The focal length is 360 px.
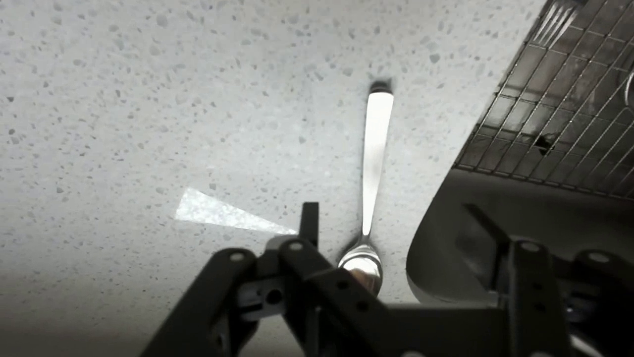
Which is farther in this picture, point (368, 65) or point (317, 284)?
point (368, 65)

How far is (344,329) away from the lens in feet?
0.26

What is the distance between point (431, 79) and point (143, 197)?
0.17 m

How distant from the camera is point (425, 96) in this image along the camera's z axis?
17.9 cm

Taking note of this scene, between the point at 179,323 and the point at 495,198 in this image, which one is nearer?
the point at 179,323

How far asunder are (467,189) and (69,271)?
0.43 meters

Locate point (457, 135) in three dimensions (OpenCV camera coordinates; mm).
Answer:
(73, -24, 194)

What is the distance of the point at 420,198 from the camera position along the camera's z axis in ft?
0.72

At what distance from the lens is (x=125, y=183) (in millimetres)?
205

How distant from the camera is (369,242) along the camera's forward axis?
24.3 cm

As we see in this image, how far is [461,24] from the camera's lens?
15.9cm

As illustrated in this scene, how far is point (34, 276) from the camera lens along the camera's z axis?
0.25 meters

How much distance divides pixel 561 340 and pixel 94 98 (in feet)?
0.65

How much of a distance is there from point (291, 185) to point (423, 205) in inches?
3.25

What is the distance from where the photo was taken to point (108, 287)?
0.862 feet

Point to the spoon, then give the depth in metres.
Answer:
(375,148), 0.195 metres

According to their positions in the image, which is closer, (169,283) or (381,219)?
(381,219)

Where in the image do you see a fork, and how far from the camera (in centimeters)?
(556, 24), 36.8 centimeters

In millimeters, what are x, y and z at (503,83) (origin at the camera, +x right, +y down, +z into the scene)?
(208, -110, 413)
